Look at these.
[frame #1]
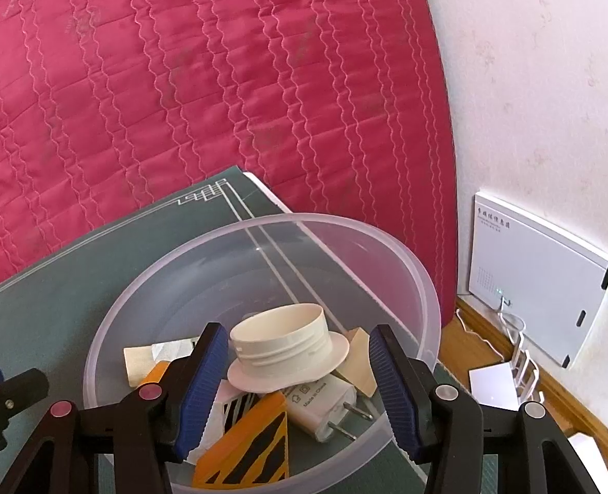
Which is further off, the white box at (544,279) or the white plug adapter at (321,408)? white box
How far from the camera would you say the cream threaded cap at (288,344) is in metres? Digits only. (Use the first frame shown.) 0.138
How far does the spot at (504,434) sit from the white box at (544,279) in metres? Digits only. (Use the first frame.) 0.713
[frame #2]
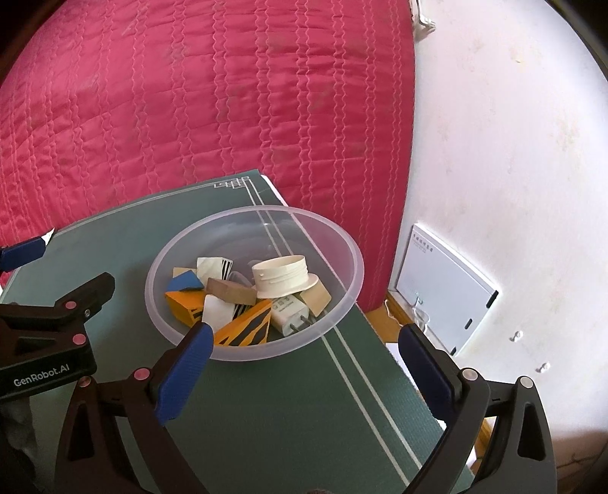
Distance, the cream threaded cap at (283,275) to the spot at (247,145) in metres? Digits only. 0.449
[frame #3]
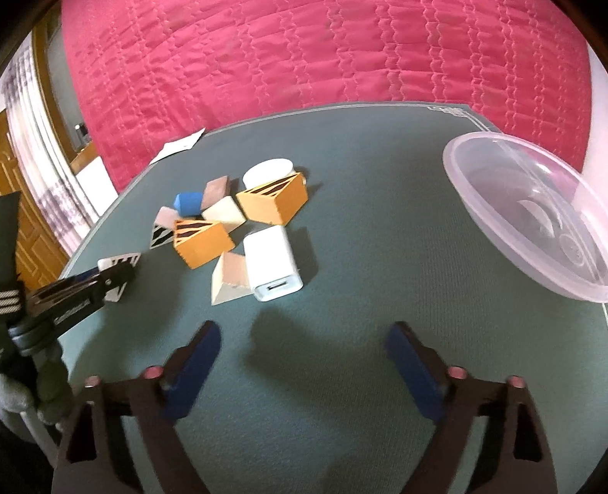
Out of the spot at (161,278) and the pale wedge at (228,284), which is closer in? pale wedge at (228,284)
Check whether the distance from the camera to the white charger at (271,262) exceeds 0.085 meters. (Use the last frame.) Yes.
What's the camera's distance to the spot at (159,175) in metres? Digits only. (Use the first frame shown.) 0.486
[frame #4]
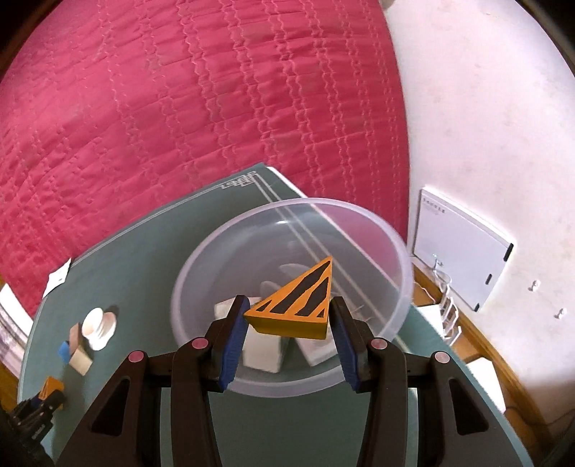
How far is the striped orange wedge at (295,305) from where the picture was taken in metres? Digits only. 0.103
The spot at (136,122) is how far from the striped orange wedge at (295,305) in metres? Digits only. 0.532
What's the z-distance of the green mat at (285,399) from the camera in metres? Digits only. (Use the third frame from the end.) 0.154
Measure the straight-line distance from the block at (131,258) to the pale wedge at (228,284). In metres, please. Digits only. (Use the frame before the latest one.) 0.136
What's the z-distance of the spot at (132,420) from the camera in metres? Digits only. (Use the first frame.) 0.060
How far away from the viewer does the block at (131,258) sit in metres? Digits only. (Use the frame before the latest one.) 0.194
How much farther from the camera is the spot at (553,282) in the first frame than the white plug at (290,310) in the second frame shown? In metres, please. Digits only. 0.356
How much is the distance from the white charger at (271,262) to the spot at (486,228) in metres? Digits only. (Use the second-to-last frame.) 0.153
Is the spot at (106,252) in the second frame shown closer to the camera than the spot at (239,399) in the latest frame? No.
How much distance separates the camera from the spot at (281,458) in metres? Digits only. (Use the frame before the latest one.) 0.081
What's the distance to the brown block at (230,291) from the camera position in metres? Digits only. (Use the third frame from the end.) 0.180
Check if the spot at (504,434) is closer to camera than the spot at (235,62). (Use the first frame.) Yes.
